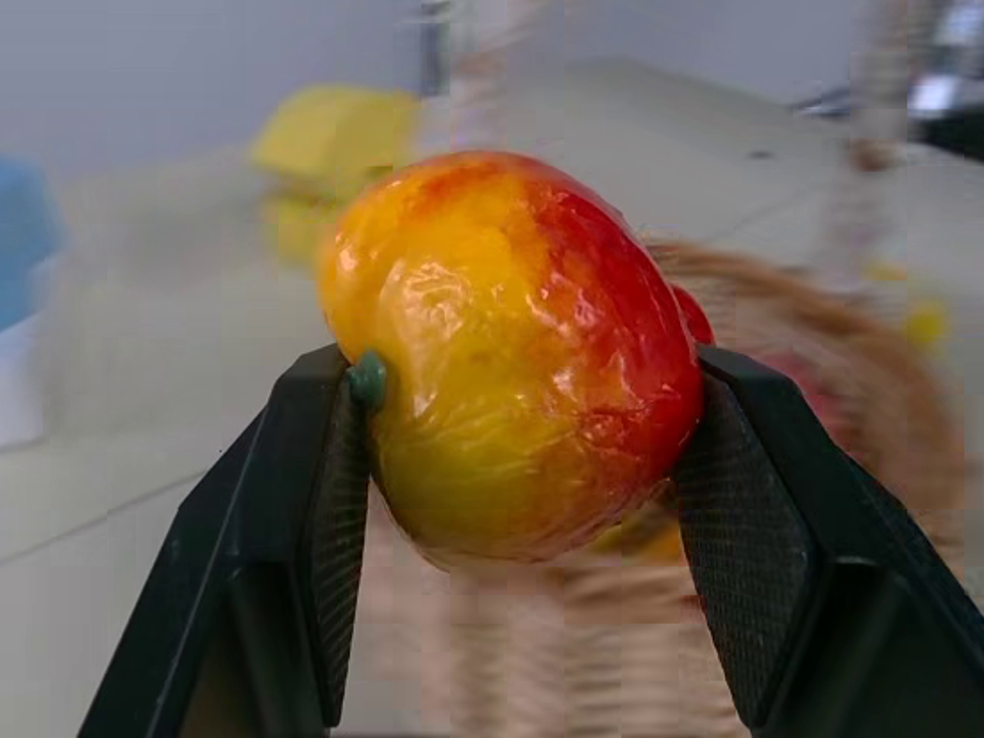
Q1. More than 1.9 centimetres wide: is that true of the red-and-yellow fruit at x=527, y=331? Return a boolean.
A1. true

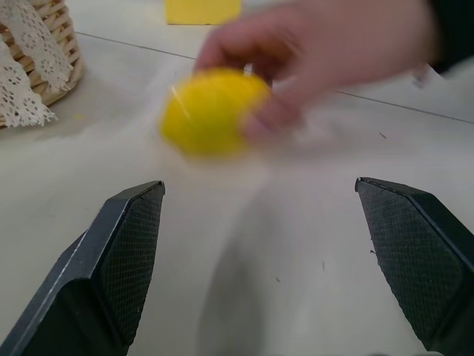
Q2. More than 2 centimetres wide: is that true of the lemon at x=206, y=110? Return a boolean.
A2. true

